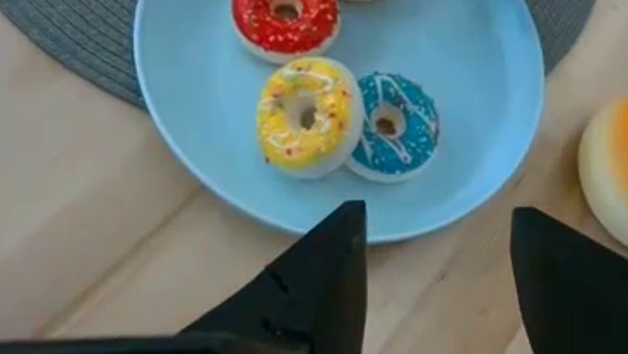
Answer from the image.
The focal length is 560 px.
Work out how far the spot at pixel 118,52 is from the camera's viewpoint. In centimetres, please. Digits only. 25.4
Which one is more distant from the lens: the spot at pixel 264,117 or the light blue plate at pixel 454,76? light blue plate at pixel 454,76
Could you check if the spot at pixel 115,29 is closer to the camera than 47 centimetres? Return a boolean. True
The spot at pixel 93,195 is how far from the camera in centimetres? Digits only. 23.6
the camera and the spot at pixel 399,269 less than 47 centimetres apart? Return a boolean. True
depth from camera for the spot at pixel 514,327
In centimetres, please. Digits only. 23.7
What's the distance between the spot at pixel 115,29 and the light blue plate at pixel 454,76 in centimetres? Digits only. 15.8
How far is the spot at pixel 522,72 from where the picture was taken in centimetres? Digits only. 25.9
